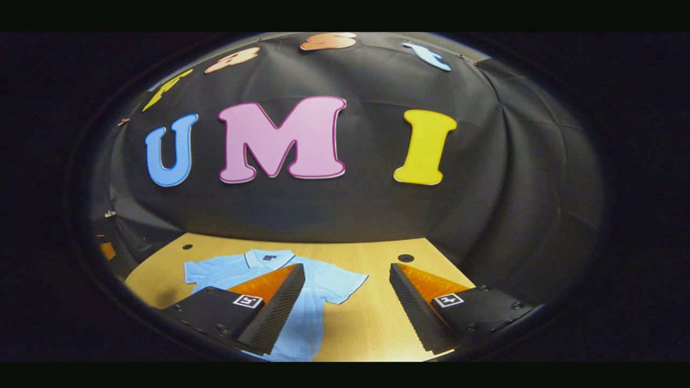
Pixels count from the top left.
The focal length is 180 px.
> With the point at column 278, row 105 as zero, what's the depth of the point at column 386, row 199?
17 centimeters.
> Is the point at column 370, row 119 further away from the camera than the point at column 414, row 279? Answer yes or no.
Yes.
> nearer the camera? the point at column 315, row 289 or the point at column 363, row 233
The point at column 315, row 289.
> Tell me the distance from the viewpoint to the point at column 351, row 196.
55 centimeters.
> Estimate, in the real 3D scene, the distance from the point at column 351, row 196 to the point at column 363, row 233.
18 centimeters.
> Give the 3D distance separating the point at column 278, row 105 and the point at column 315, row 289.
59 centimeters.
> Measure the point at column 414, row 279 to the point at column 370, row 119, straight line.
47 centimeters.
